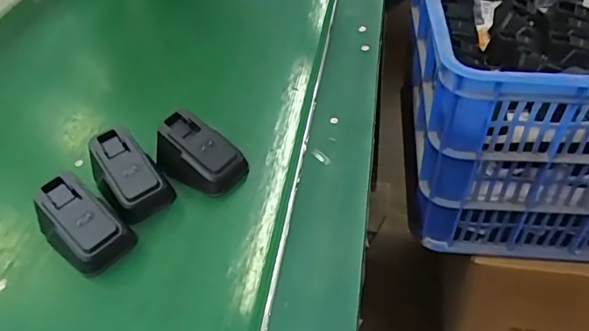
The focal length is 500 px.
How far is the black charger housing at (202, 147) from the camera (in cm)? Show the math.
Edges: (158, 128), (236, 184)
Actual size: about 7.3 cm
Size in pixels = sqrt((236 - 158)^2 + (184 - 128)^2) = 96 px
Distance = focal length * actual size / size in pixels = 500 * 7.3 / 96 = 38.0 cm
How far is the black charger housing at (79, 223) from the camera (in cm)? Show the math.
Edges: (41, 186), (115, 261)
Actual size: about 7.1 cm
Size in pixels = sqrt((115 - 41)^2 + (261 - 186)^2) = 105 px
Distance = focal length * actual size / size in pixels = 500 * 7.1 / 105 = 33.8 cm
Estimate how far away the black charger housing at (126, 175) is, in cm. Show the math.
Edges: (95, 136), (154, 212)
Actual size: about 7.2 cm
Size in pixels = sqrt((154 - 95)^2 + (212 - 136)^2) = 96 px
Distance = focal length * actual size / size in pixels = 500 * 7.2 / 96 = 37.5 cm
